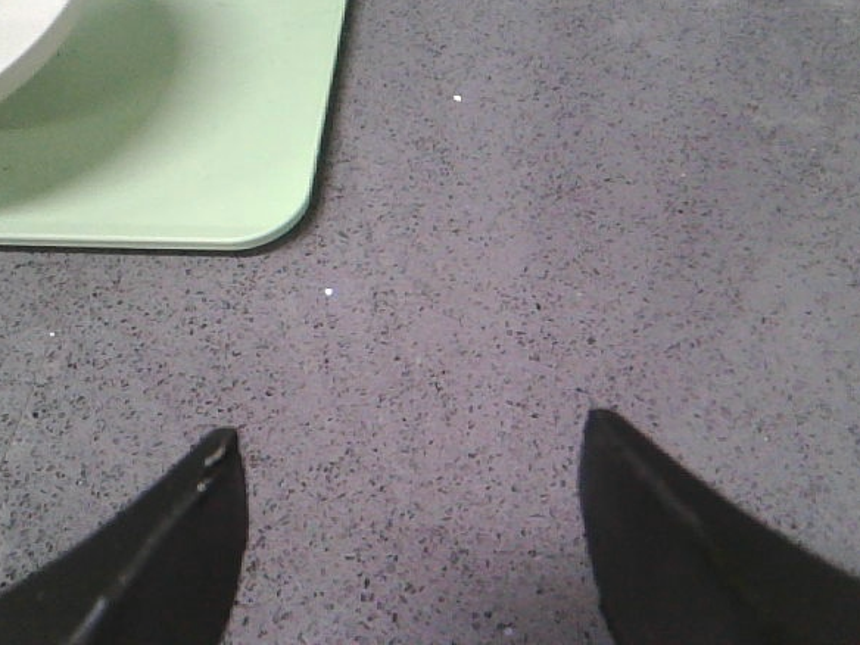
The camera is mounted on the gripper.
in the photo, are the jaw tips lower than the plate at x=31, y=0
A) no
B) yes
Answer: B
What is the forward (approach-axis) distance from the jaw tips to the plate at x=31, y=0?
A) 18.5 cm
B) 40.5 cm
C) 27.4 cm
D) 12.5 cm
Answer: C
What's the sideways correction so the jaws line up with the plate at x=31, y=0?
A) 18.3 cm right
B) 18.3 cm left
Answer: B
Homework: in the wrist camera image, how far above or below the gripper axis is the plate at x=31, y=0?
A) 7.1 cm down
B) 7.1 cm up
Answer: B
